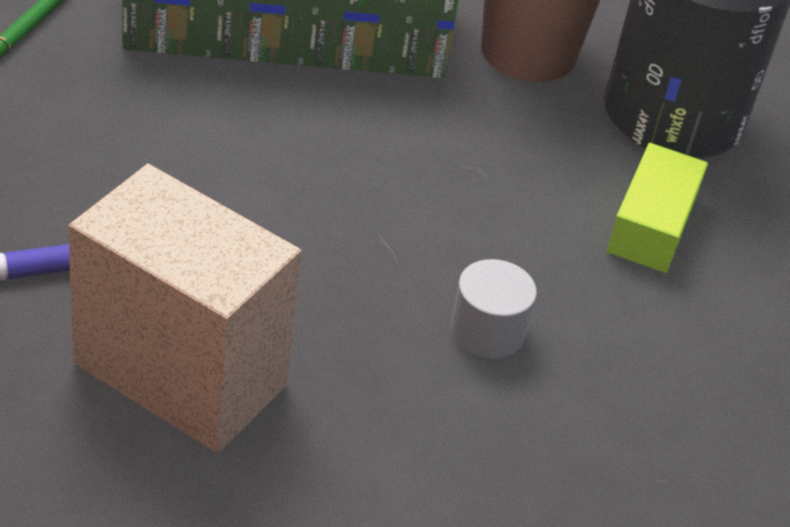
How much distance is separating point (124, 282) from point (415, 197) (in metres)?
0.211

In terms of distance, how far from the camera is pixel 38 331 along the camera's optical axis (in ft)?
2.355

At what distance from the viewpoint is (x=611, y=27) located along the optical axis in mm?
941

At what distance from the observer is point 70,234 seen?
2.129ft

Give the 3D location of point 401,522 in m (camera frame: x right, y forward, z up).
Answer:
(0.003, 0.667, -0.110)

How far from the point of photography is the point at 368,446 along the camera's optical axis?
0.693 meters

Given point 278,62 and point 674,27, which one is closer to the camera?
point 674,27

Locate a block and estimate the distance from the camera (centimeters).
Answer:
(657, 207), 78.9 centimeters

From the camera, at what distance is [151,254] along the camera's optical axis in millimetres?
639

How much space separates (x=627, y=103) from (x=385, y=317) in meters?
0.198

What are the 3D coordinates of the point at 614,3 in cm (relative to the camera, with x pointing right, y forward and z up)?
(13.4, 95.9, 15.8)

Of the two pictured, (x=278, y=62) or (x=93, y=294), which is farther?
(x=278, y=62)

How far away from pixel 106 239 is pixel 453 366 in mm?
181

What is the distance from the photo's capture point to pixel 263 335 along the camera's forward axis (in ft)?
2.167

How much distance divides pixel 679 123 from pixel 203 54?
263 millimetres

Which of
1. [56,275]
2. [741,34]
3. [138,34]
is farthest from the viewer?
[138,34]

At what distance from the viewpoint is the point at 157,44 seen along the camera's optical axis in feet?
2.844

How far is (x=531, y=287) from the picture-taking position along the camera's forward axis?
73.3 cm

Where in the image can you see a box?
(182, 305)
